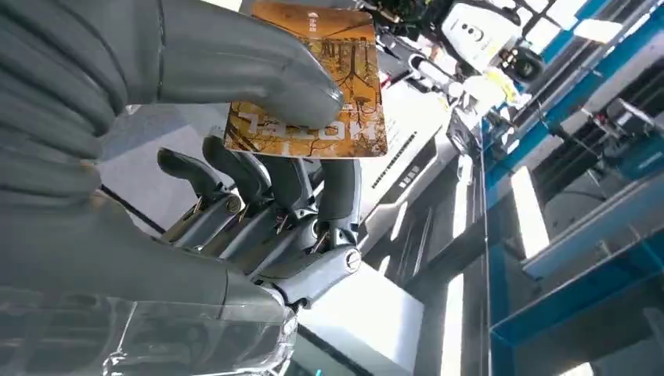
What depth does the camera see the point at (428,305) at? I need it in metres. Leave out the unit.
3.628

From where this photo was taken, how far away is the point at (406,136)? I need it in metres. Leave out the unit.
6.997

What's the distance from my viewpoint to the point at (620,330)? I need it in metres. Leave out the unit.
1.798

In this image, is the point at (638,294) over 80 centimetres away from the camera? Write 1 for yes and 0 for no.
1

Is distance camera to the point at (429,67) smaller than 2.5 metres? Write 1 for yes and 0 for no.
1

